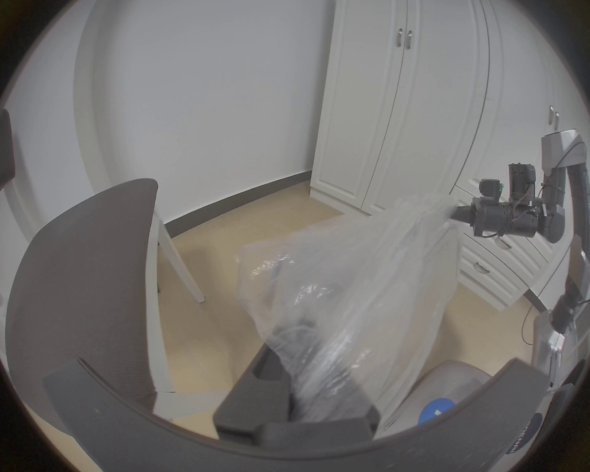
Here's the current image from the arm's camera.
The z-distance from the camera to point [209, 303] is 50.1 cm.
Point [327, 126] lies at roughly 81.2 cm from the camera.
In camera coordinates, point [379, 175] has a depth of 75.6 cm.
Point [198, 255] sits 65.7 cm from the camera.
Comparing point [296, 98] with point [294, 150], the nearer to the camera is point [296, 98].
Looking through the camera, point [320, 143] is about 89.2 cm away.
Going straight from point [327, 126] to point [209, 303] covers 106.1 cm.
